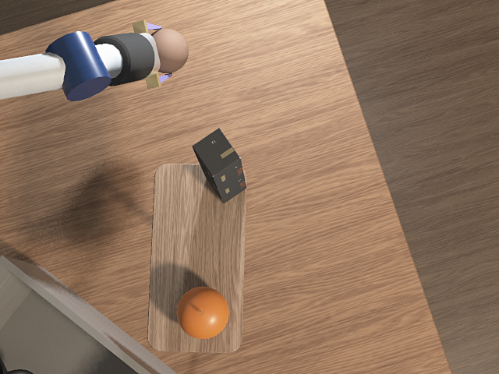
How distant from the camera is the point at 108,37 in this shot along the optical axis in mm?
1160

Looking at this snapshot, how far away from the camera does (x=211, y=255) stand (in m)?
1.178

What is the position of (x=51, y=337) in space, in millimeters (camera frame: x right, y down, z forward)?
(-324, 246, 1427)

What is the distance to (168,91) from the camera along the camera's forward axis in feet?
4.901

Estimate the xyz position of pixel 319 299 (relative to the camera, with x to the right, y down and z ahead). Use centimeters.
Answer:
(11.4, 18.4, 142.7)

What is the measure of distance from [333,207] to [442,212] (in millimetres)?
807

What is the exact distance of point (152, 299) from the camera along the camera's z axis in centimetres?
117.1

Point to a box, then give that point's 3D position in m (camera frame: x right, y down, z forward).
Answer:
(221,165), at (-0.032, -0.024, 0.990)

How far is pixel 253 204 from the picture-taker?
4.779ft

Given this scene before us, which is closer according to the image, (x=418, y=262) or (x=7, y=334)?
(x=7, y=334)

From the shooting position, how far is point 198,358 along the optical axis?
55.79 inches

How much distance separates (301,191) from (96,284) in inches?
14.68

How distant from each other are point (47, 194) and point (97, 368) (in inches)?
11.90

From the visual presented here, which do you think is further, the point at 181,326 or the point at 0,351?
the point at 0,351

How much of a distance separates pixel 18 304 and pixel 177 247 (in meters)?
0.388

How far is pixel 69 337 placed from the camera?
4.678ft

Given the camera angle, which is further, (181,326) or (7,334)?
(7,334)

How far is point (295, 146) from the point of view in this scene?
57.93 inches
